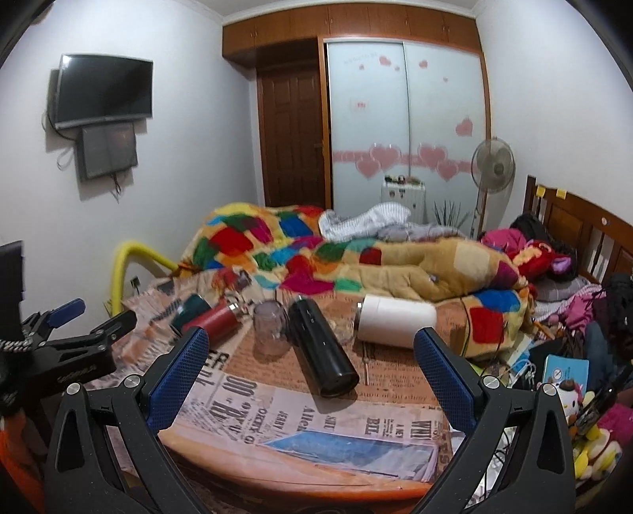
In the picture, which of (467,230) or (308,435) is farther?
(467,230)

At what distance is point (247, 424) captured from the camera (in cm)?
29.5

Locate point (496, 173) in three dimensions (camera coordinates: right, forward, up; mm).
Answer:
(1345, 1286, 632)

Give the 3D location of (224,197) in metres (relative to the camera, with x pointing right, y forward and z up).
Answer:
(-0.854, 2.325, 0.645)

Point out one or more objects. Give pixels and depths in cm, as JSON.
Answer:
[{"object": "red flask", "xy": [216, 322], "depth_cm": 43.9}]

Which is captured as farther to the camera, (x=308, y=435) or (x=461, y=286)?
(x=461, y=286)

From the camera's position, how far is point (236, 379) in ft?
1.215

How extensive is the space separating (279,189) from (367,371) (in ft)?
9.404

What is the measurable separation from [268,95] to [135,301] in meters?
2.801

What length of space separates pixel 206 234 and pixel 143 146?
0.967m

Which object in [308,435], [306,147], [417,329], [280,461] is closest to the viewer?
[280,461]

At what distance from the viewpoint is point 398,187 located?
174.5 cm

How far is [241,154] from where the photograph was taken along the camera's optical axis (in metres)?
2.566

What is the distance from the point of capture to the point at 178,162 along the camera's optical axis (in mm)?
1597

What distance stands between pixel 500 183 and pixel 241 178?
256.6 cm

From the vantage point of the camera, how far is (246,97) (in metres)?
2.415

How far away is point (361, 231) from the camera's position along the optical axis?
3.314ft

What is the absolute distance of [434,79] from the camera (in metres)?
1.496
